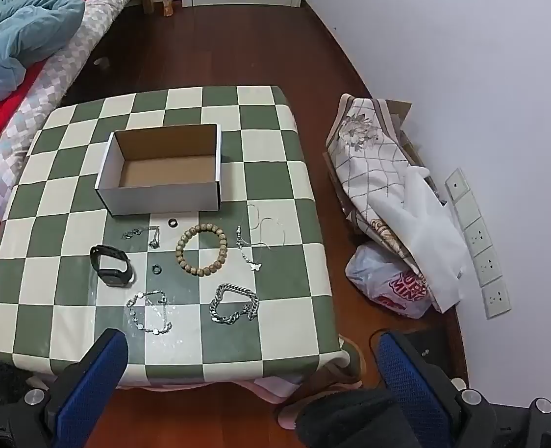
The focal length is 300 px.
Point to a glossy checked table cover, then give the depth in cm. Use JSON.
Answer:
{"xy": [284, 187], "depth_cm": 49.6}

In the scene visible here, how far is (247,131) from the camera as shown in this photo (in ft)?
1.814

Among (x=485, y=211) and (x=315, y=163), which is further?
(x=315, y=163)

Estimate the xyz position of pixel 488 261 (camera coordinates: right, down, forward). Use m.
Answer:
(0.594, 0.090, 0.680)

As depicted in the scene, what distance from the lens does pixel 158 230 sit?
16.87 inches

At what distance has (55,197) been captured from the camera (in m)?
0.432

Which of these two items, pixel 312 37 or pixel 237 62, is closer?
pixel 237 62

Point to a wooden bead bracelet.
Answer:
[201, 248]

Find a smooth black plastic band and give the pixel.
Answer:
(112,265)

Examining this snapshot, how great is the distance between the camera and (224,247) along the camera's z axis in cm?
42.3

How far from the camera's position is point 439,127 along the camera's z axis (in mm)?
860

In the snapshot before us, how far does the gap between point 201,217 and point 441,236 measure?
580mm

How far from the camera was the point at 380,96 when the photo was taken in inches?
47.72

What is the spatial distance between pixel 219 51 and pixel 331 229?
123.1cm

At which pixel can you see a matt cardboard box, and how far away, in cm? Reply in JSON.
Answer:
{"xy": [161, 199], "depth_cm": 41.3}

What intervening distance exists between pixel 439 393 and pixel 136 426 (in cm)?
83.6

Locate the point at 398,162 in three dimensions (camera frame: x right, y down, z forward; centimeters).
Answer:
(39.9, -20.1, 91.3)

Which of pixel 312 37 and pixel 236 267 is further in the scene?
pixel 312 37

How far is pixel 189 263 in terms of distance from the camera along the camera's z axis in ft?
1.342

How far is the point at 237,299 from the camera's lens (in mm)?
393

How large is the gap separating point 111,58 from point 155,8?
0.823 meters
